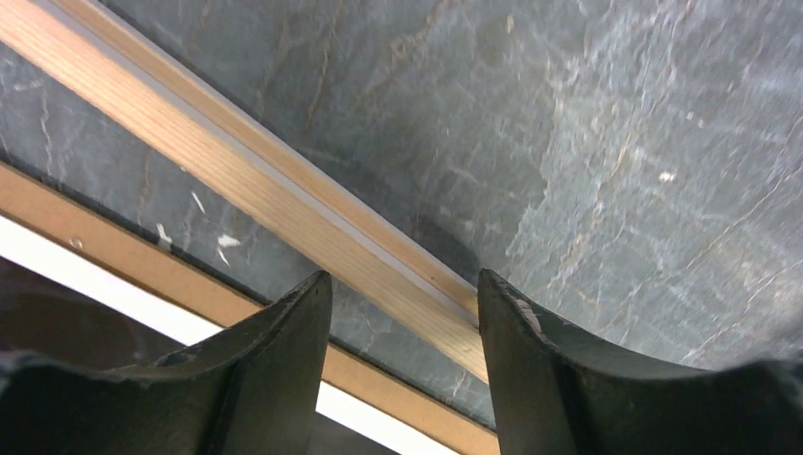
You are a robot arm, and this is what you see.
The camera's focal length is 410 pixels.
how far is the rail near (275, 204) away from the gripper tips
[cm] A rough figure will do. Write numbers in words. five centimetres
